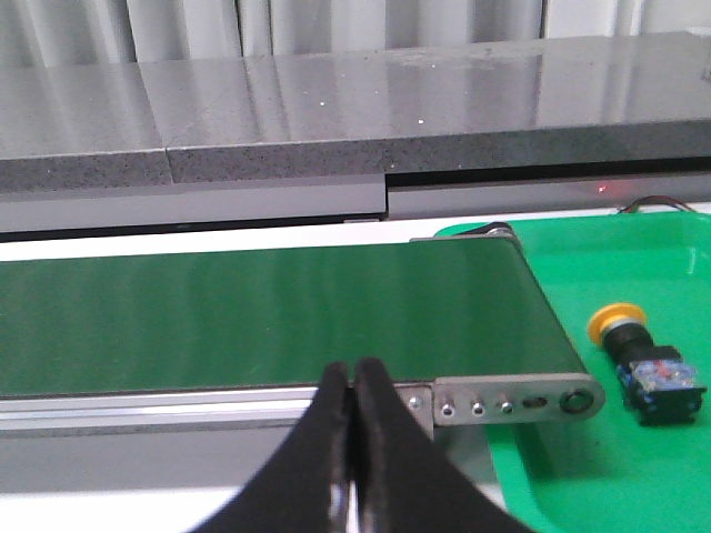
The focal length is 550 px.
Q: Please report the distance between the lens and the spot at (381, 285). Measure in m. Reply in plain English.
A: Around 0.350m.
Q: Which is the more distant of the spot at (183, 308) and the spot at (354, 202)? Reply in plain English.
A: The spot at (354, 202) is further.
Q: Compute the depth of the spot at (281, 498) in camera coordinates. Measure in m. Reply in plain English.
A: Somewhere near 0.066m.
Q: Along the camera's depth axis, how much farther is the spot at (261, 241) than the spot at (131, 337) (m)? Reply in plain English.
A: 0.253m more distance.
Q: Tell me the distance between the camera and the spot at (123, 396). Measure in m. Reply in plain English.
A: Depth: 0.276m.
Q: how far the spot at (183, 308) from the spot at (131, 337)
Measure in m. Reply in plain English.
A: Approximately 0.036m.
Q: Checking: how far is the spot at (281, 498) from the spot at (354, 202) (m)? Reply in plain English.
A: Roughly 0.539m.
